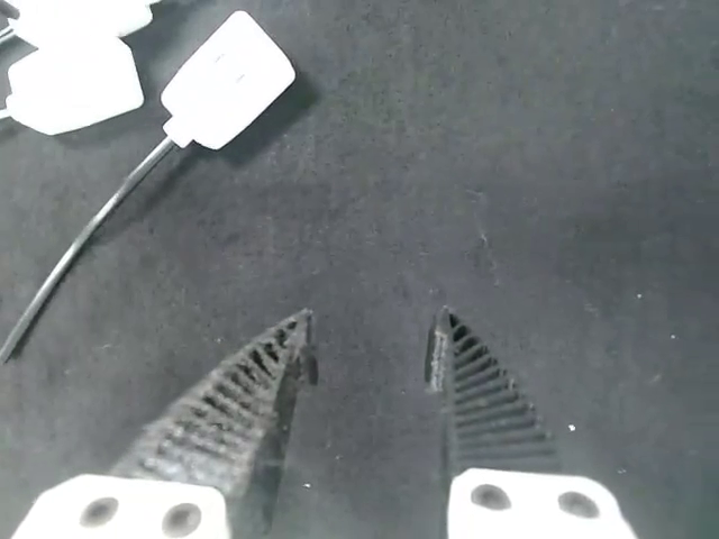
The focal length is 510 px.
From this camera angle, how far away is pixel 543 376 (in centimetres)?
20.1

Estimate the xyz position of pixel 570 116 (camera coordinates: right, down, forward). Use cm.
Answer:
(8.5, -5.7, 20.1)

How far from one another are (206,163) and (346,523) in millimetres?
162

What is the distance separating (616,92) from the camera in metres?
0.199

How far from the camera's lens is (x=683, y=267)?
0.195m

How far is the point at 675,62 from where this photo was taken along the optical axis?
0.642 ft

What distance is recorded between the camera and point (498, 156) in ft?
0.669

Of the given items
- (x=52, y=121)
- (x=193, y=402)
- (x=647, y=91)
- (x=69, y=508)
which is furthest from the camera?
(x=52, y=121)

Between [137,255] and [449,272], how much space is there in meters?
0.135

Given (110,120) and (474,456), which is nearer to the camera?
(474,456)

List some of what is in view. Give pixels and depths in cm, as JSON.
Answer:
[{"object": "socket", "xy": [228, 81], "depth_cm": 19.9}]

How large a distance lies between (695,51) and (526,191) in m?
0.082

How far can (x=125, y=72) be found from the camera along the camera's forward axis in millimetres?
208

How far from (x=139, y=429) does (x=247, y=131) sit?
0.137 m

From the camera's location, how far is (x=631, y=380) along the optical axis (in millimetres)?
197

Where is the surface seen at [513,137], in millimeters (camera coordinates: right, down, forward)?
(64, -49, 203)

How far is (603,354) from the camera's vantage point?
0.652 feet

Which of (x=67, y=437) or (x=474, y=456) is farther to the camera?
(x=67, y=437)
